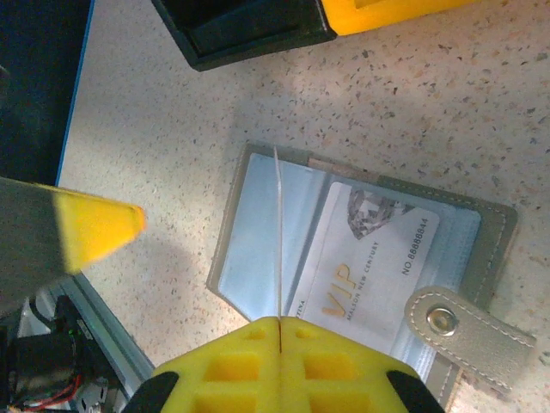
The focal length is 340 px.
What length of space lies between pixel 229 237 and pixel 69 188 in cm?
40.6

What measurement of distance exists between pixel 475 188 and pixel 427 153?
0.03 m

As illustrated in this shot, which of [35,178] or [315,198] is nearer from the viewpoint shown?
[315,198]

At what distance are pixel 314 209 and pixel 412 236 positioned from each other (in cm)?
5.3

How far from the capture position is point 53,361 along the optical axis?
1.141 feet

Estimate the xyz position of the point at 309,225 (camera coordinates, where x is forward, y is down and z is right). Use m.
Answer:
(0.178, 0.008, 0.018)

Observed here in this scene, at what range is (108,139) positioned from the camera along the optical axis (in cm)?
41.5

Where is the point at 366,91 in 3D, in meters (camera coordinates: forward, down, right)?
(0.172, -0.061, 0.046)

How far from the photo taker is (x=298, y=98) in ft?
0.67

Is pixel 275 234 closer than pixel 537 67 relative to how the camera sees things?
No

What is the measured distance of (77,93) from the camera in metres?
0.53

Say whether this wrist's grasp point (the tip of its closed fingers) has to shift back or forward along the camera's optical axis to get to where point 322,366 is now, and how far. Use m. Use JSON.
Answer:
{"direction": "back", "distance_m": 0.022}

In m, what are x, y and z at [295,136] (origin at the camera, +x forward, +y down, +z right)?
(0.203, -0.044, 0.011)

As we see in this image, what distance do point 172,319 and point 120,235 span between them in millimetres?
136

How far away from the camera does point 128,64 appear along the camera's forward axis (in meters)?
0.40

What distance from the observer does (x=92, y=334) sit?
376mm

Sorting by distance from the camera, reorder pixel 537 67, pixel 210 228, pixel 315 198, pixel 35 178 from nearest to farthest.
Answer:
pixel 537 67 → pixel 315 198 → pixel 210 228 → pixel 35 178

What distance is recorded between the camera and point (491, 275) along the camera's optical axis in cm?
12.4

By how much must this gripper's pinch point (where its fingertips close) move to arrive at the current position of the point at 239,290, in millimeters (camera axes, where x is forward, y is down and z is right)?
(116, 15, -24)

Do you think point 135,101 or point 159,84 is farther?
point 135,101

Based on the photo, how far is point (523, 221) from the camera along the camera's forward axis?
12.1 centimetres

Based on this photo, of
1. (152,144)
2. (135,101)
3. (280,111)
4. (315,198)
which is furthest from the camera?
(135,101)

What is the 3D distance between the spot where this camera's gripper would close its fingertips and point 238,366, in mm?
23

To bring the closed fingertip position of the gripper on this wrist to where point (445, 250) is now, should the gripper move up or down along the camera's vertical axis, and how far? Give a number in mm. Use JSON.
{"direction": "up", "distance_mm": 18}

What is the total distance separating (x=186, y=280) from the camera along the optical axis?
264 millimetres
